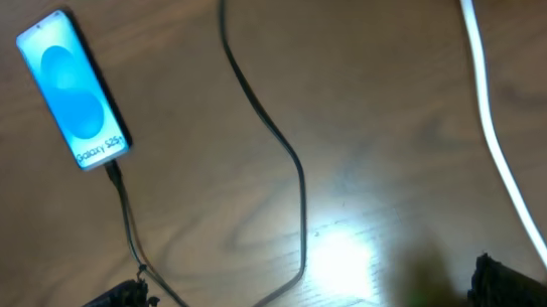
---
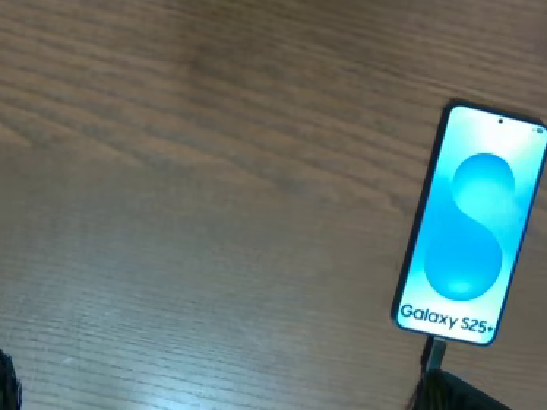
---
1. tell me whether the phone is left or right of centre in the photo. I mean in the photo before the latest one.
Left.
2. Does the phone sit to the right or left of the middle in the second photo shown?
Right.
